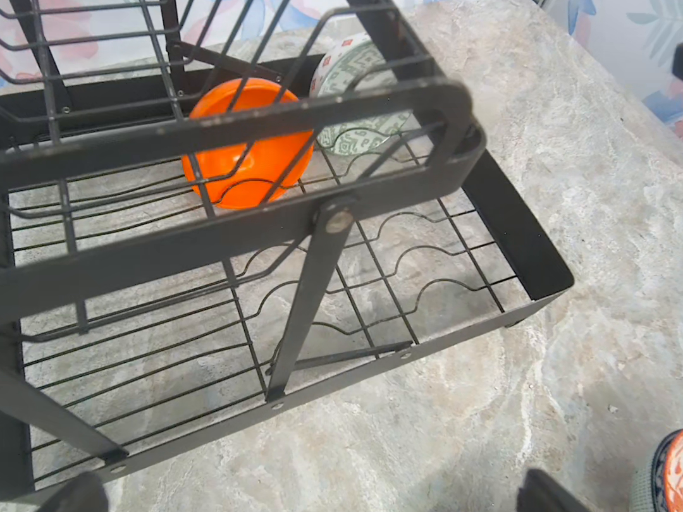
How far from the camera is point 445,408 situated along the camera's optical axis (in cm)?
35.5

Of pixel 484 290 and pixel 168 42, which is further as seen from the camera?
pixel 484 290

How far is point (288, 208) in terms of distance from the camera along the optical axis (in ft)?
0.36

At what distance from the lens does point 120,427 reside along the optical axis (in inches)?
11.41

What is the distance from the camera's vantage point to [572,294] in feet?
1.45

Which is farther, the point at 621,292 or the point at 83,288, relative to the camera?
the point at 621,292

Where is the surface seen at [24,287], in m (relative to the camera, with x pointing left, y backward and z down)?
(0.067, -0.085, 0.006)

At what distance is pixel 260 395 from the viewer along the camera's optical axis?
32.3 centimetres

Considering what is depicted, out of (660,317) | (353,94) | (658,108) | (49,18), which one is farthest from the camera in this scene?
(658,108)

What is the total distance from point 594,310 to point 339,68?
12.94 inches

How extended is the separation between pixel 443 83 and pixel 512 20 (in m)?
0.68

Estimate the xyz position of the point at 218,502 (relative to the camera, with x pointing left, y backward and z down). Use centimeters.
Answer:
(8.5, -28.6, 15.7)

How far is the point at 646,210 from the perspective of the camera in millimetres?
522

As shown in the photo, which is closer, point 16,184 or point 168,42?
point 16,184

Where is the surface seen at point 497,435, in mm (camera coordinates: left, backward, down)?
(-123, -354, 135)

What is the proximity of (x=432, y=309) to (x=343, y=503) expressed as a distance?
169mm

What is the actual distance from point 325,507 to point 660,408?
31.5 centimetres

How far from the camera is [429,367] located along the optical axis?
368mm

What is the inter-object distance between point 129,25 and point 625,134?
62.3 centimetres

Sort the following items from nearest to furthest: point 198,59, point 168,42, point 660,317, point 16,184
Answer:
point 16,184 → point 168,42 → point 198,59 → point 660,317

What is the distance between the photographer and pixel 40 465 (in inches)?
10.35

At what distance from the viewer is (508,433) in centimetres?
35.7

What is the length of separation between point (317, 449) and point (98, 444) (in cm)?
16.3
